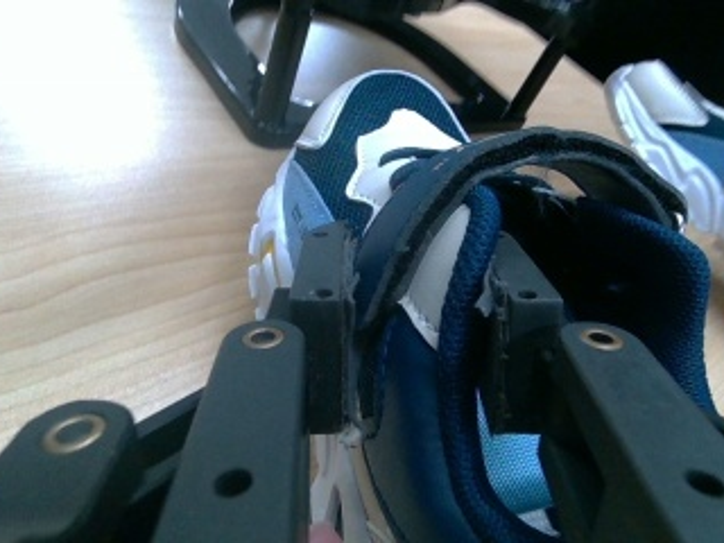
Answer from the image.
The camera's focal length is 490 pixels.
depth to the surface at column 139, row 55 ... 306mm
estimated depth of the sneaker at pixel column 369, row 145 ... 160mm
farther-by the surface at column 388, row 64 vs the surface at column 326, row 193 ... 286mm
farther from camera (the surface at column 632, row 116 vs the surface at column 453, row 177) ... the surface at column 632, row 116
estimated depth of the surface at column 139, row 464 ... 63mm
